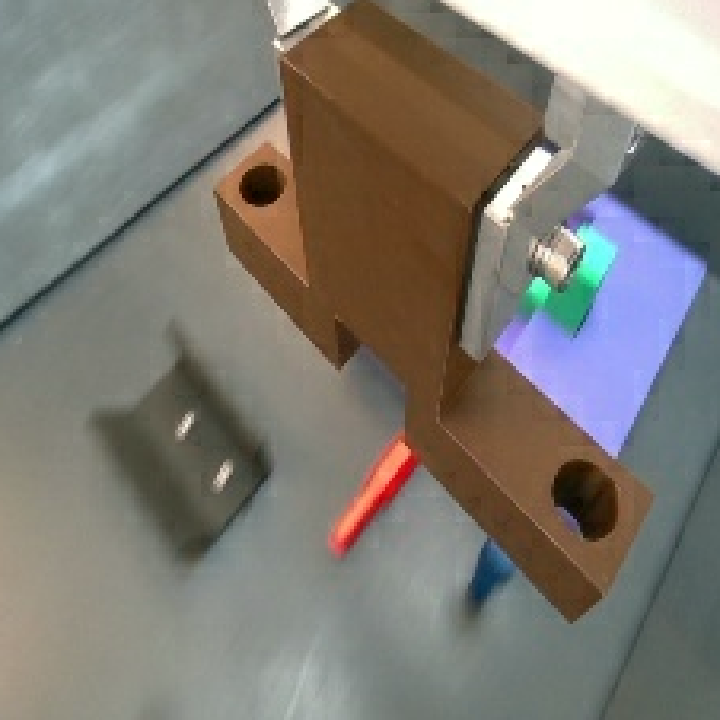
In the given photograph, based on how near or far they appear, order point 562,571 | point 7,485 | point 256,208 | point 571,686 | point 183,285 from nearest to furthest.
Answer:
point 562,571 < point 256,208 < point 571,686 < point 7,485 < point 183,285

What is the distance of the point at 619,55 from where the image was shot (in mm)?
66

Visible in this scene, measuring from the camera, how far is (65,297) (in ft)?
1.600

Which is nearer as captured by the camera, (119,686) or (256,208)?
(256,208)

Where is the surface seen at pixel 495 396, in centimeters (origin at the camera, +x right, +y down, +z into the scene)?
(4.5, 0.9, 16.3)

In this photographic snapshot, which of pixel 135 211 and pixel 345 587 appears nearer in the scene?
pixel 345 587

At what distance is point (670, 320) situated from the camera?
41.3 cm

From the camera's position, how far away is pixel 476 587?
1.173 feet

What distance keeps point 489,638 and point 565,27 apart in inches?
14.24

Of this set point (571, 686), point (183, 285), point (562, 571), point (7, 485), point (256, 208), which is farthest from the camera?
point (183, 285)

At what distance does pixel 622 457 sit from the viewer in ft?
1.390

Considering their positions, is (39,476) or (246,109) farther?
(246,109)

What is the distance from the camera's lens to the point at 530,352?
402 millimetres

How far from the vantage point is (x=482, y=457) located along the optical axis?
15.4 cm

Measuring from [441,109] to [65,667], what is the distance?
0.399 meters

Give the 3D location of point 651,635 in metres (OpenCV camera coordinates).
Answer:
(0.212, 0.150, 0.357)

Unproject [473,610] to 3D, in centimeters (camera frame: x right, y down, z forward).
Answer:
(8.6, 14.2, 37.7)

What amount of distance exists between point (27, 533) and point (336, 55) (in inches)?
16.20

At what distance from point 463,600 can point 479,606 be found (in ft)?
0.041

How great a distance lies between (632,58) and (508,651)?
1.194 ft

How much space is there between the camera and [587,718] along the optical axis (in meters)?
0.349

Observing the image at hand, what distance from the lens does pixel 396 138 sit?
110 mm

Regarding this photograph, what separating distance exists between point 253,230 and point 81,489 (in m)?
0.310
